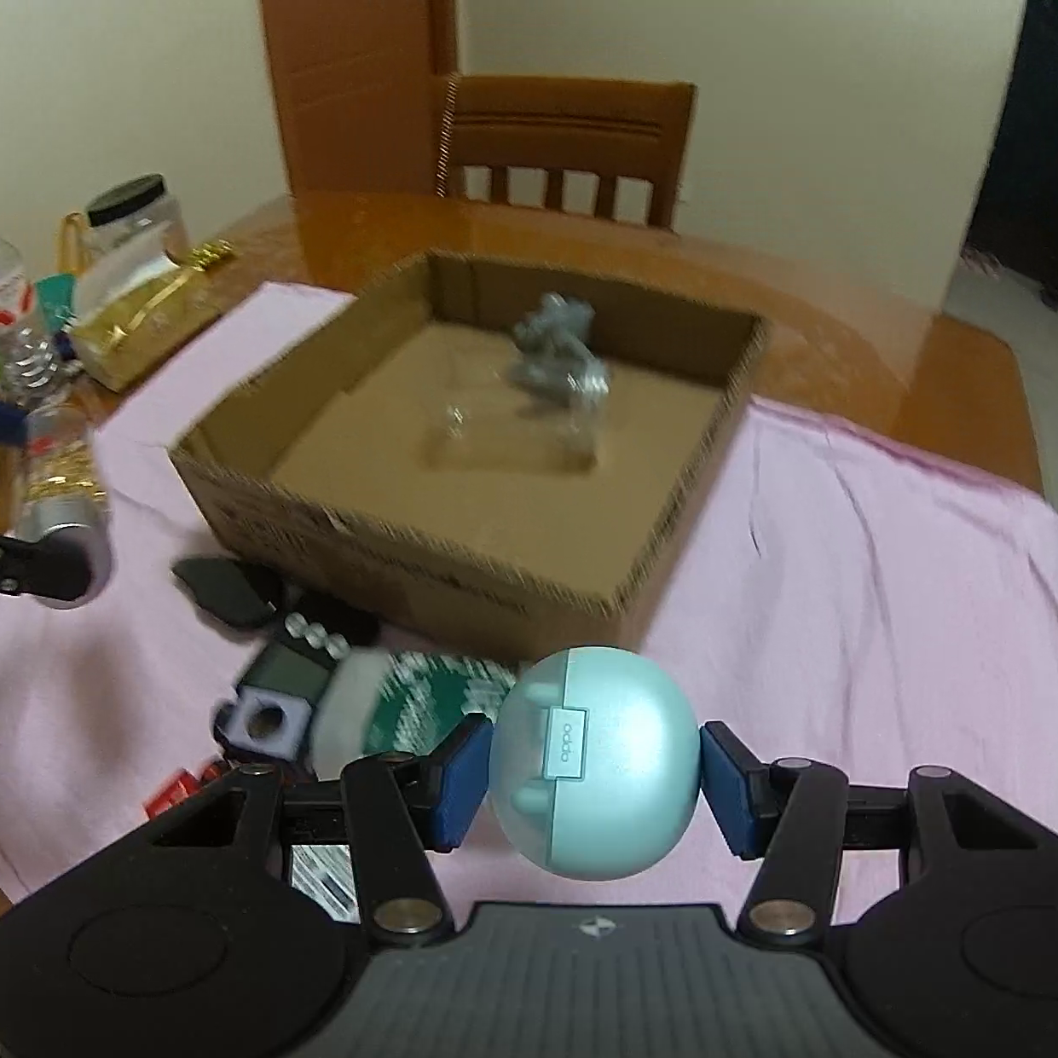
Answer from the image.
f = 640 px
- Confirm or deny: the round teal earbud case is wider than 0.7 inches.
[a] No
[b] Yes
- [b]
